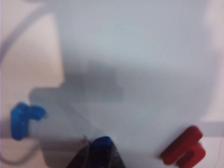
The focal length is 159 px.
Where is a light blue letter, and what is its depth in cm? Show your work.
Position in the image: (23, 117)
Edge pixels: (10, 131), (35, 105)
Apparent size = √((35 − 10)² + (131 − 105)²) = 36 px
Real size ≈ 2.0 cm
Depth = focal length × real size / apparent size = 159 × 2.0 / 36 = 8.8 cm
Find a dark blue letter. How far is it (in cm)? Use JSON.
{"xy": [102, 141], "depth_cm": 9.4}
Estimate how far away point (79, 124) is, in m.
0.091
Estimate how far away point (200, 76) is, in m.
0.080
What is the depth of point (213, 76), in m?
0.080
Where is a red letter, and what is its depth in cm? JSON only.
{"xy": [183, 148], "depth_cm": 9.6}
